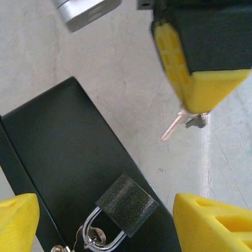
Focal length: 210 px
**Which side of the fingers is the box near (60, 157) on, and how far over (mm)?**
It comes to 33 millimeters left.

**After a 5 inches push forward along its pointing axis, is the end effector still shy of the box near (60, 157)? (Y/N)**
N

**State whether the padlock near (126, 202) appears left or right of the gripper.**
The answer is right.

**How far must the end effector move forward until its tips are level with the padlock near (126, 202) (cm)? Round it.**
Roughly 3 centimeters ahead of the tips.

